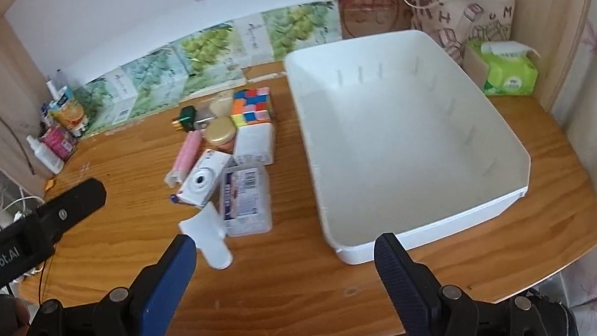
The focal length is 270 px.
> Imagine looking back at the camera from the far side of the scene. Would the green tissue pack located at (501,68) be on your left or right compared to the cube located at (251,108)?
left
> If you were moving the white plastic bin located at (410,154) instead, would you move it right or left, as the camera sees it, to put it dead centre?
left
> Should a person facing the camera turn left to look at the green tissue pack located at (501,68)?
yes
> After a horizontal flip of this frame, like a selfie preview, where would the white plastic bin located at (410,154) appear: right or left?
left
